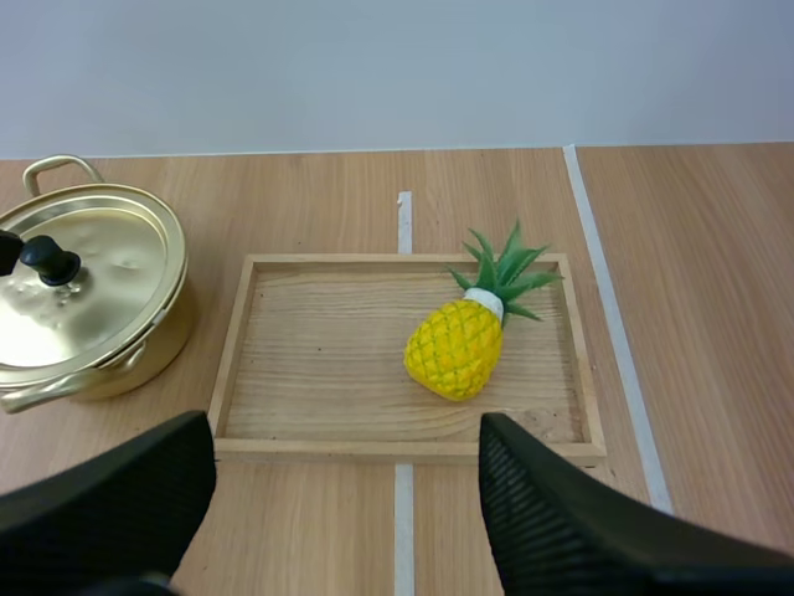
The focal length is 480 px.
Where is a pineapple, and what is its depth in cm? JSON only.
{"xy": [453, 353], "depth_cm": 29.8}
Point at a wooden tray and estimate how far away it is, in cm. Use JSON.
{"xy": [313, 385], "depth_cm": 34.9}
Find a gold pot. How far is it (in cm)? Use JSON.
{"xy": [97, 316], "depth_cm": 31.4}
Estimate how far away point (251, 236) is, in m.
0.437
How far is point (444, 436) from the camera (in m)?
0.327
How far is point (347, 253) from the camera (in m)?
0.421
